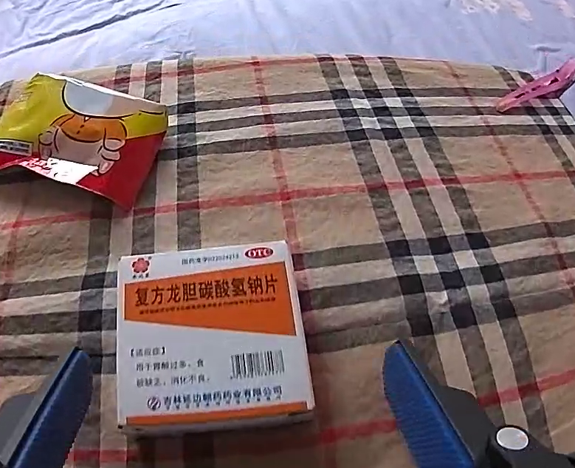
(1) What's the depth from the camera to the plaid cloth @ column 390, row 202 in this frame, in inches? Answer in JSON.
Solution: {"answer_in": 6.5}
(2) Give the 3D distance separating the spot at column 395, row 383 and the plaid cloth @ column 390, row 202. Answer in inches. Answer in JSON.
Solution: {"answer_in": 3.0}
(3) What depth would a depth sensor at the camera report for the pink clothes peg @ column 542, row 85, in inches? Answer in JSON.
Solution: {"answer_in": 8.5}
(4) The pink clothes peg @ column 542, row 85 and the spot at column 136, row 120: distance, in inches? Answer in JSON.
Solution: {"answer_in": 8.3}
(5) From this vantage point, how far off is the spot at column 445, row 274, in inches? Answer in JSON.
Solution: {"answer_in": 5.8}
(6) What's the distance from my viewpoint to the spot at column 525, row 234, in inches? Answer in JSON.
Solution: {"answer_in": 6.2}
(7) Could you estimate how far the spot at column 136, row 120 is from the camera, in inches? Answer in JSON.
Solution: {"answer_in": 6.6}
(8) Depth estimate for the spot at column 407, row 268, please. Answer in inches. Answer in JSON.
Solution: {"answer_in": 5.8}
